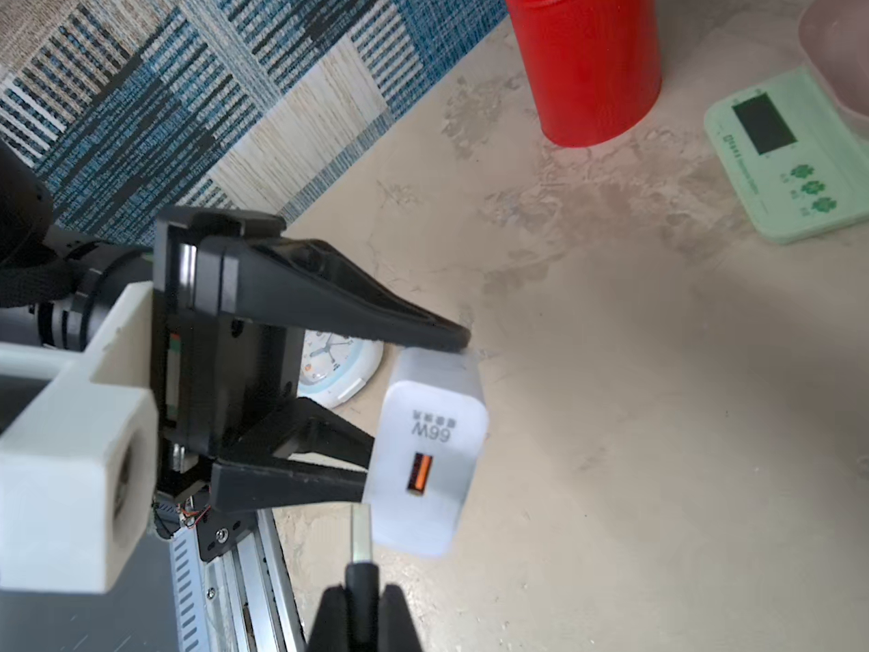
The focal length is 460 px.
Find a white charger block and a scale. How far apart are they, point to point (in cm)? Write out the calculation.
White charger block: at (432, 414), depth: about 12.6 cm
Scale: at (815, 180), depth: about 30.1 cm
Gap in the image plane: about 30.2 cm
Depth gap = 30.1 - 12.6 = 17.5 cm
Distance = sqrt(gap in the image plane^2 + depth gap^2) = sqrt(30.2^2 + 17.5^2) = 34.9 cm
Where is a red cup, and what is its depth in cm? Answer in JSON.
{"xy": [583, 7], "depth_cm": 34.3}
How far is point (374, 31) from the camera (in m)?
0.608
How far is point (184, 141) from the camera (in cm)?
61.1
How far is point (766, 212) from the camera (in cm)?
30.9
